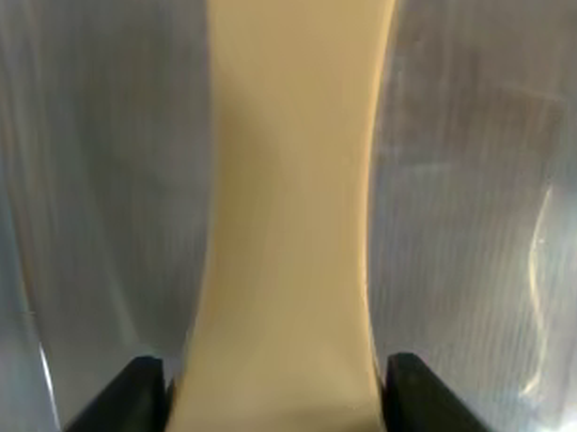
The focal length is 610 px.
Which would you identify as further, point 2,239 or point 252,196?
point 2,239

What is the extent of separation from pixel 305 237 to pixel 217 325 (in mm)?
17

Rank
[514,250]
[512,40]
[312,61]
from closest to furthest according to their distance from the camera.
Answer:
[312,61], [512,40], [514,250]

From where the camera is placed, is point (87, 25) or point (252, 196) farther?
point (87, 25)

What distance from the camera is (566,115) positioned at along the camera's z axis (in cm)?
13.2

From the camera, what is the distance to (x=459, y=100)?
0.133m

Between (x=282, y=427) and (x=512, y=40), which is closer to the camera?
(x=282, y=427)

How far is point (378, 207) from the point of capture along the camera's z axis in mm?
146

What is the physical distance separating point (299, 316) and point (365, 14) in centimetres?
4.1

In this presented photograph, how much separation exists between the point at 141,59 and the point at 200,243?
0.048 metres

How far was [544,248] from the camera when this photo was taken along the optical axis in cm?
14.8

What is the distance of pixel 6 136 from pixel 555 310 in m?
0.142

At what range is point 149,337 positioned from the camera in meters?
0.170

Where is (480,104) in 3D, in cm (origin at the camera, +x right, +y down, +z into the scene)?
(4.2, -2.5, 13.3)

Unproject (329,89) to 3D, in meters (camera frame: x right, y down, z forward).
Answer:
(0.005, -0.017, 0.079)

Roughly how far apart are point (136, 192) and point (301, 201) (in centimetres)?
7.8

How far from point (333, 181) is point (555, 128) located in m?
0.075

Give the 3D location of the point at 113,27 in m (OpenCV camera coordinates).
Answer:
(-0.039, -0.042, 0.132)

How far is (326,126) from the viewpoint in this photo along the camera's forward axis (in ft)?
0.264

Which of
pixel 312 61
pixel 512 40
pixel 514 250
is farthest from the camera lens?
pixel 514 250

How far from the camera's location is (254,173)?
81 mm

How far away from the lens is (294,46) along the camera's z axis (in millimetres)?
76

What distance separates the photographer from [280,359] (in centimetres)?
8.5
